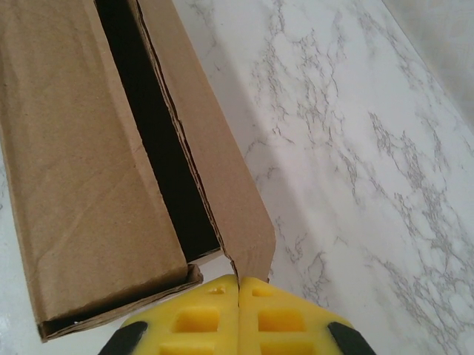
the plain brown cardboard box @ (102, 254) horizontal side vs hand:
left
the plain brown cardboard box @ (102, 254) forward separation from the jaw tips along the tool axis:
0.4 in
